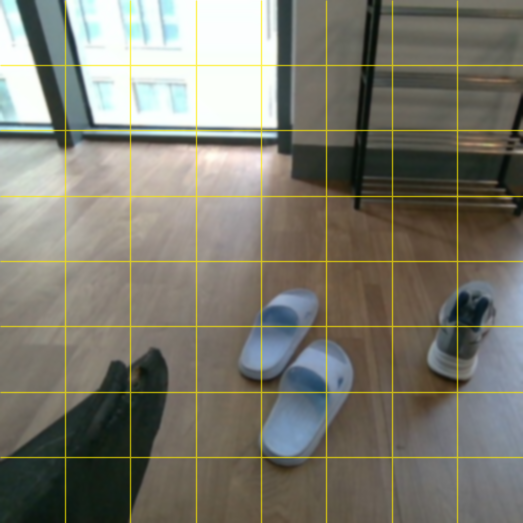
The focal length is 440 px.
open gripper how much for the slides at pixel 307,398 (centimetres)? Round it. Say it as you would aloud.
ten centimetres
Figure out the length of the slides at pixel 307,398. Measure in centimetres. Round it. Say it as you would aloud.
twenty-one centimetres
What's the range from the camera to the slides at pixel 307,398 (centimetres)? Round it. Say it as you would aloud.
sixty-seven centimetres
